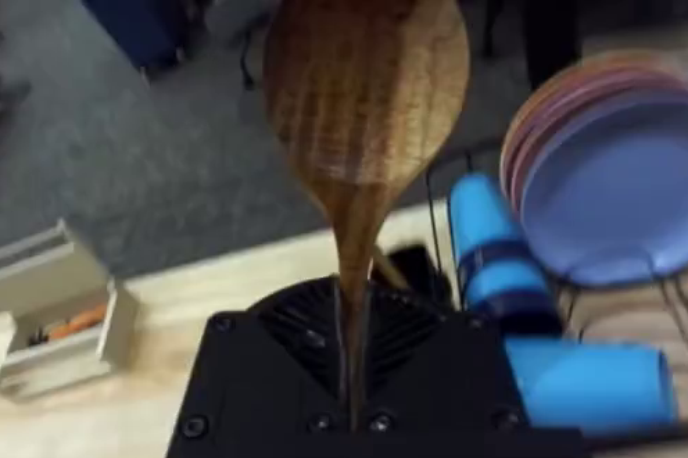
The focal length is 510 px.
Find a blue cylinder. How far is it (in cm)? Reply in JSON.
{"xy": [597, 389], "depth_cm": 34.5}
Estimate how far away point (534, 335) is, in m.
0.432
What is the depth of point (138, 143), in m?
2.885
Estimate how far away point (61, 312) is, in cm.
75.3
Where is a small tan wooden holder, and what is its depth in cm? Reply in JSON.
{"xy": [42, 279], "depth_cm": 70.6}
